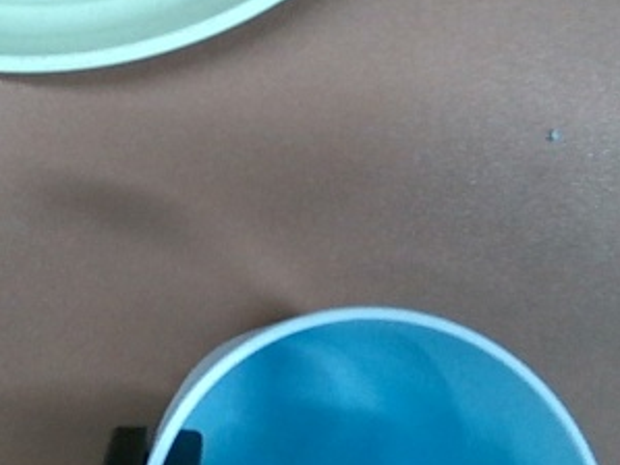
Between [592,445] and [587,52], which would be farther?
[592,445]

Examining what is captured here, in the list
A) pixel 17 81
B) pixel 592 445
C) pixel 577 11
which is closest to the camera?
pixel 17 81

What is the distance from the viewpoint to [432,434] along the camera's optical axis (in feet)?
0.60

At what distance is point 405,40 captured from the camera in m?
0.19

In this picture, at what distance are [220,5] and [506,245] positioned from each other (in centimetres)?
9.6

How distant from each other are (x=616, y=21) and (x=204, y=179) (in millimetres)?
107

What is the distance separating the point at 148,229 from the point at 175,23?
5.3cm

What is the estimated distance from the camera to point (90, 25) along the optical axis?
0.16m

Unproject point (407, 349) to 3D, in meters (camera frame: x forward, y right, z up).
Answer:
(0.173, 0.020, -0.024)

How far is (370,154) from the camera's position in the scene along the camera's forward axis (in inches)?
7.77

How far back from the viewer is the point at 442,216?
20.4 centimetres

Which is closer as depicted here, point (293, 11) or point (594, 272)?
point (293, 11)

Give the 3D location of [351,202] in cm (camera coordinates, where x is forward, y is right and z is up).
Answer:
(19.9, 0.9, 0.7)

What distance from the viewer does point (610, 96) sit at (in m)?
0.21

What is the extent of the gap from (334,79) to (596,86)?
0.07 metres

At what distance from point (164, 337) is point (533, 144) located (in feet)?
0.34

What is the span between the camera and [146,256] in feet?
0.63

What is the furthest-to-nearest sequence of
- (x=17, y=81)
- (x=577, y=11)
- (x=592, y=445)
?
1. (x=592, y=445)
2. (x=577, y=11)
3. (x=17, y=81)

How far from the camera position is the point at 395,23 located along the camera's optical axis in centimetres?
19.2

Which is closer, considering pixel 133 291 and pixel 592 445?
pixel 133 291

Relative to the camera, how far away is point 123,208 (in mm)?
188

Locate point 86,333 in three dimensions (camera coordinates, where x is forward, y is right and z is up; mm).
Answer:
(193, -55, -25)

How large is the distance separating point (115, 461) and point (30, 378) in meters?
0.06
